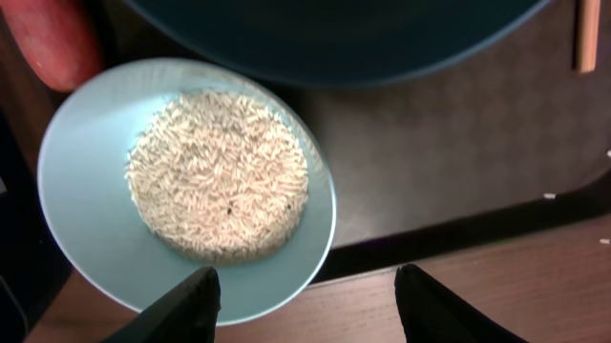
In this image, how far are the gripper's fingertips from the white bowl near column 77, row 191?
~4.2in
